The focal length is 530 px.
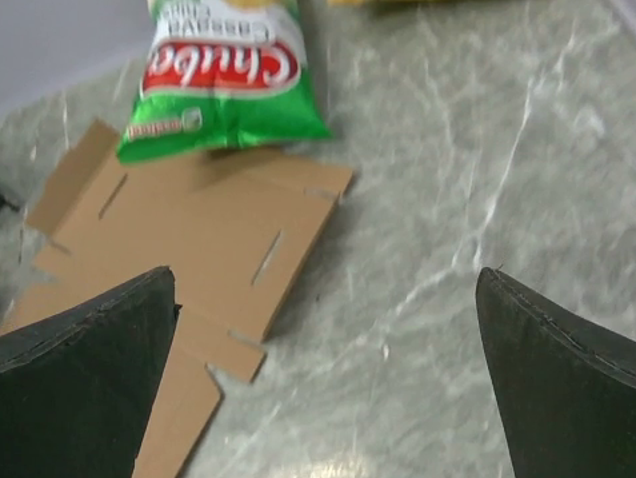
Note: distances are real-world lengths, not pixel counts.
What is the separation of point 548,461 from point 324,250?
0.325 metres

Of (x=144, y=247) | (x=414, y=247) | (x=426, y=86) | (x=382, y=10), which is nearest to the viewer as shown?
(x=414, y=247)

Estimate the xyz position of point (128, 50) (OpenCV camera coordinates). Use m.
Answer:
(-0.226, -0.226, 0.627)

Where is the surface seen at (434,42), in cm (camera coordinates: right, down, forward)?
(10.8, -18.3, 47.5)

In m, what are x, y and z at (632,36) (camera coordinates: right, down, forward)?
(0.257, -0.165, 0.407)

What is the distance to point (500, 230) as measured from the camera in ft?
1.229

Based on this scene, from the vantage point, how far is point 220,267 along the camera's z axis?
1.464ft

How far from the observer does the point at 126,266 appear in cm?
48.3

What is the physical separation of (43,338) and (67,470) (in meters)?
0.024

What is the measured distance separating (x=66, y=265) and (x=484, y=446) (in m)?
0.403

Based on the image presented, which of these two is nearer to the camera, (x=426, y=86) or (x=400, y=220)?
(x=400, y=220)

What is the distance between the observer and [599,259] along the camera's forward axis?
0.342m

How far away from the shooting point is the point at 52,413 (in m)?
0.091

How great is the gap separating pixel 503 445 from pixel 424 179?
20.0 cm

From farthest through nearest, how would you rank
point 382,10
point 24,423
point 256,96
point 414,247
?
1. point 382,10
2. point 256,96
3. point 414,247
4. point 24,423

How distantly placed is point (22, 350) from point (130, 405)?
38 millimetres

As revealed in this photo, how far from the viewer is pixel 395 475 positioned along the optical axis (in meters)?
0.330

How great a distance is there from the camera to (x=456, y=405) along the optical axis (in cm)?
33.6

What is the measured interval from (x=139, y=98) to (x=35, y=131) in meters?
0.267

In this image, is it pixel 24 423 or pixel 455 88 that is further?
pixel 455 88

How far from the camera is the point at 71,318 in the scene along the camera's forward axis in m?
0.106

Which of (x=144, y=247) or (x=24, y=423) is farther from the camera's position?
(x=144, y=247)

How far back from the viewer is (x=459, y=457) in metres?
0.322
